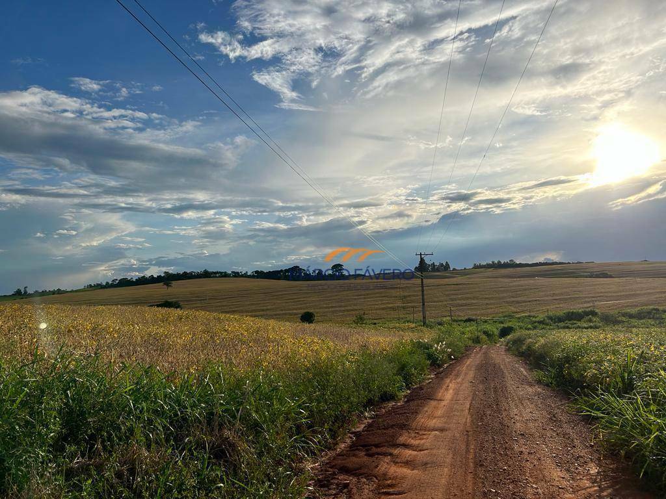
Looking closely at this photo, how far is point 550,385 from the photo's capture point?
39.7ft

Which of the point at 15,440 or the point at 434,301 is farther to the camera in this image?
the point at 434,301

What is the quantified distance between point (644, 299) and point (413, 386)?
59.4 metres

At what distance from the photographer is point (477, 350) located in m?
25.9

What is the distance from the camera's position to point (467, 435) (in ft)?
24.1

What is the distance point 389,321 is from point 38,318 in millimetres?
45986

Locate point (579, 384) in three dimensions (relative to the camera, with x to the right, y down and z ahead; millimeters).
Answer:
(5935, 3270, 10953)

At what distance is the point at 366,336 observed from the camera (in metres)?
20.0

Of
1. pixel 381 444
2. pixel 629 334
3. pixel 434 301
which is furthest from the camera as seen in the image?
pixel 434 301

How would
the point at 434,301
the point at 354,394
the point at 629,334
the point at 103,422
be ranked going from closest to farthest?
the point at 103,422 < the point at 354,394 < the point at 629,334 < the point at 434,301

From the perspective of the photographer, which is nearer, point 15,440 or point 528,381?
point 15,440

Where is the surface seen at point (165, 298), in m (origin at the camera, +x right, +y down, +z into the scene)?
(-26.47, 7.76, 71.81)

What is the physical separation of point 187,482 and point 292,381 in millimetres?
3702

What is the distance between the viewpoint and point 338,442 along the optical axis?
24.5 ft

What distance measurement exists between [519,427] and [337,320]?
160 ft

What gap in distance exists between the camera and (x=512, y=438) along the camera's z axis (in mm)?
7090

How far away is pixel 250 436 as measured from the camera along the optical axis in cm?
590

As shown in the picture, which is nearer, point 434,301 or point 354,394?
point 354,394

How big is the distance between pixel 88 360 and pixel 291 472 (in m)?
3.47

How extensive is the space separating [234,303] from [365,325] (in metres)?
31.2

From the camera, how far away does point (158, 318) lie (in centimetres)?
1730

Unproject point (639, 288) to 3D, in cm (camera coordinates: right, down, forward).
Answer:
(4675, 600, 6925)

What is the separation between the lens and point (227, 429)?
19.0ft
